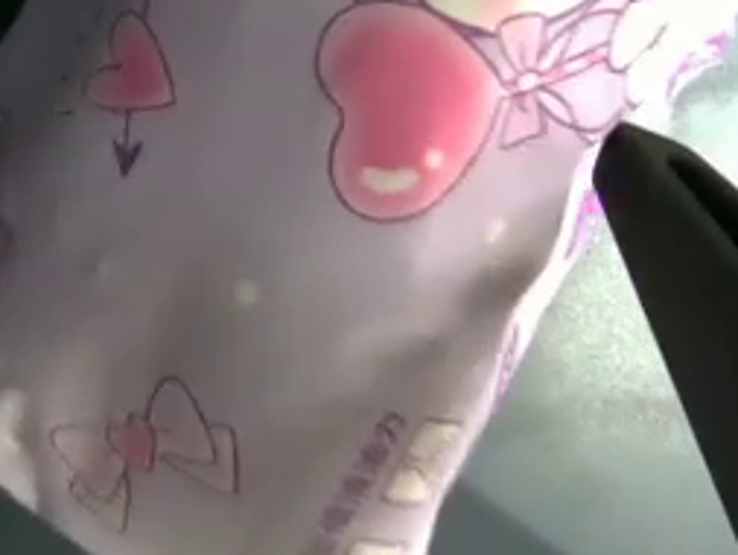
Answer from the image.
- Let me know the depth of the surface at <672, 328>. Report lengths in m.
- About 0.119 metres.
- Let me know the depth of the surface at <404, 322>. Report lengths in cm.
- About 12.3 centimetres.
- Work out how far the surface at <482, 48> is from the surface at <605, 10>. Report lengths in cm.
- About 1.6 centimetres.
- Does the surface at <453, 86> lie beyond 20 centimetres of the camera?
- Nope.
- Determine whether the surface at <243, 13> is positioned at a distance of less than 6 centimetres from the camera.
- Nope.
